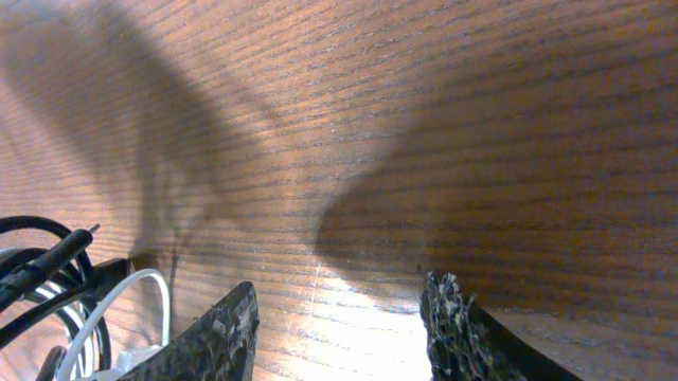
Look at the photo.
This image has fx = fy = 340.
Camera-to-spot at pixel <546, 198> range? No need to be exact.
Around 3in.
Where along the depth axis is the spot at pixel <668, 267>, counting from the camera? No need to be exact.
Around 3in.
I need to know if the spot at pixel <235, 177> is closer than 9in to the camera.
Yes.
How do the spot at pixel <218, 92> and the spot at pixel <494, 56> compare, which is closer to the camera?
The spot at pixel <494, 56>.
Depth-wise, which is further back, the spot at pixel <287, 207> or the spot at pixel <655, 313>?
The spot at pixel <287, 207>.
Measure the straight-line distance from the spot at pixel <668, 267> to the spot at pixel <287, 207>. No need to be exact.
Around 4in.
